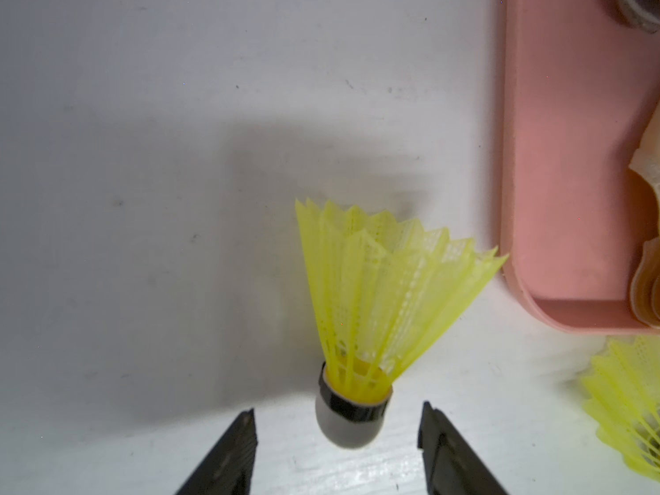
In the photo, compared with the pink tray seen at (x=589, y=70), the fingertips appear lower.
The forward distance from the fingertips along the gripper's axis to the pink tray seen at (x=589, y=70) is 3.7in.
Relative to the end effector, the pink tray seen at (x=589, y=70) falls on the right.
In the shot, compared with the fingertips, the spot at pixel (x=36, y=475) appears lower.
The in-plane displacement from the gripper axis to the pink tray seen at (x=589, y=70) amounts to 4.4in to the right and 3.8in up.
